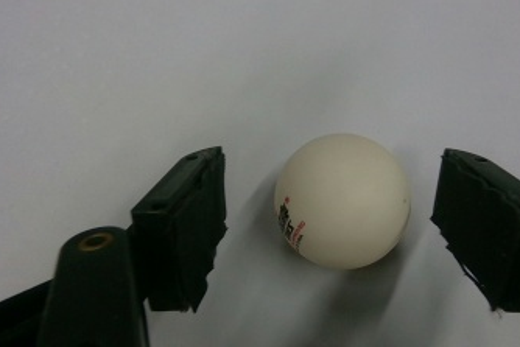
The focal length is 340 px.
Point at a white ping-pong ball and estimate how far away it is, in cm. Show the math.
Location: (343, 201)
Endpoints: (274, 201), (410, 201)
Span in pixels = 410 - 274 = 136 px
True span: about 3.7 cm
Distance = focal length * true span / span in pixels = 340 * 3.7 / 136 = 9.2 cm
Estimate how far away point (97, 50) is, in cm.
15.1
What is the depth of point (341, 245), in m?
0.088
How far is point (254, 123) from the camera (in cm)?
13.6
